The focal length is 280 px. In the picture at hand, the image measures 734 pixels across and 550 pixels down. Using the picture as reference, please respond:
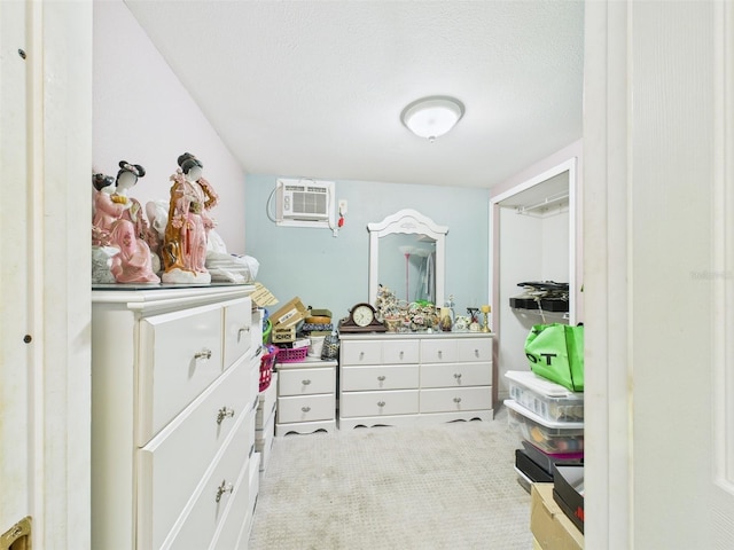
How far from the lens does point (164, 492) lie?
56 cm

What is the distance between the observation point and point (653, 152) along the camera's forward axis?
373 mm

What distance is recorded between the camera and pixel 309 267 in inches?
114

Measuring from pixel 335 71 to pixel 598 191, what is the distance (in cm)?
141

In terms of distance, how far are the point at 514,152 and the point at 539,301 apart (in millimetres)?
1390

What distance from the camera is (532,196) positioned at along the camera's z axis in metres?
2.84

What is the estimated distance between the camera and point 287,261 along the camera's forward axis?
2.86m

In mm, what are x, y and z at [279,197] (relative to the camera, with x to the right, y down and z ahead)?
(-886, -782, 2791)

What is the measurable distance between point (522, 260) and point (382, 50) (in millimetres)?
2686

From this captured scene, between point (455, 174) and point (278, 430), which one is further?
point (455, 174)

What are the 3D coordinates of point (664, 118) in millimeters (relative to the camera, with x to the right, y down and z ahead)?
(385, -203, 358)

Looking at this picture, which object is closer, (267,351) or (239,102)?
(239,102)

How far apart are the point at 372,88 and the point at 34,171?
1.55m

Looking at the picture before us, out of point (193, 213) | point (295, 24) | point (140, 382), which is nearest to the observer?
point (140, 382)

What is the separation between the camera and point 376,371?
248 centimetres

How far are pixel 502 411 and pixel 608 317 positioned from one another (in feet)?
9.51

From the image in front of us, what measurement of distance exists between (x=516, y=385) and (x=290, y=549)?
5.35 feet

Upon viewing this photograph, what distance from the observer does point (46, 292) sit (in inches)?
13.7

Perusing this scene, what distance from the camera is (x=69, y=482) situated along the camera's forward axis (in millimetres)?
374

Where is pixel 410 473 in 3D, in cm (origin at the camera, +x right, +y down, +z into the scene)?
(29, 134, 186)

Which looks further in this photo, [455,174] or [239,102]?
[455,174]

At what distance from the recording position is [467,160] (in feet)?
8.07

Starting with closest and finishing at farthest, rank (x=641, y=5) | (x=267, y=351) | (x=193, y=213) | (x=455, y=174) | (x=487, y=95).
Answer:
(x=641, y=5) < (x=193, y=213) < (x=487, y=95) < (x=267, y=351) < (x=455, y=174)
